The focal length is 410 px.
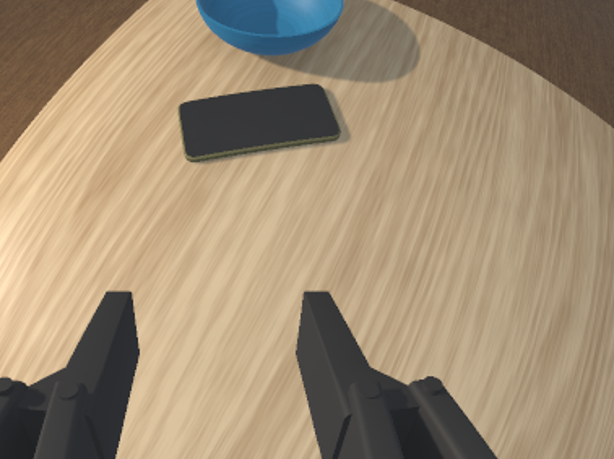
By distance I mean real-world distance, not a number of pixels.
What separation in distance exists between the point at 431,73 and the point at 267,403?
41.6cm

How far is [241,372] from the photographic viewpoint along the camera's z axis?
30.3 centimetres

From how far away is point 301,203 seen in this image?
14.56 inches

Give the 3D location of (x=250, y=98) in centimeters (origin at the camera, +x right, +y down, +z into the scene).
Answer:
(-5.4, -13.7, 40.3)

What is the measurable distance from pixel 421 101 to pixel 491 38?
72.93 inches

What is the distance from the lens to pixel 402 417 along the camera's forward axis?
0.254 feet

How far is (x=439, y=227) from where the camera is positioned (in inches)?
14.98

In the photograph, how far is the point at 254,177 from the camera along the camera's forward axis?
1.228 ft

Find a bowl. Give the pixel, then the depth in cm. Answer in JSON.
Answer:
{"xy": [268, 5], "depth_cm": 47.1}

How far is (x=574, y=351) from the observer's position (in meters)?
0.352

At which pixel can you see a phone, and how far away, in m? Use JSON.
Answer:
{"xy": [255, 122], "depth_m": 0.390}

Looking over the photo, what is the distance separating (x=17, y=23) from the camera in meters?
1.541

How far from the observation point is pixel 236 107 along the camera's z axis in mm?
395

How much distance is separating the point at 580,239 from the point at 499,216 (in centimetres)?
12.3

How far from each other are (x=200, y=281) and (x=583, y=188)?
18.52 inches

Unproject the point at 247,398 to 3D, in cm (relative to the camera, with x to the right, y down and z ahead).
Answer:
(-4.4, 13.2, 29.6)
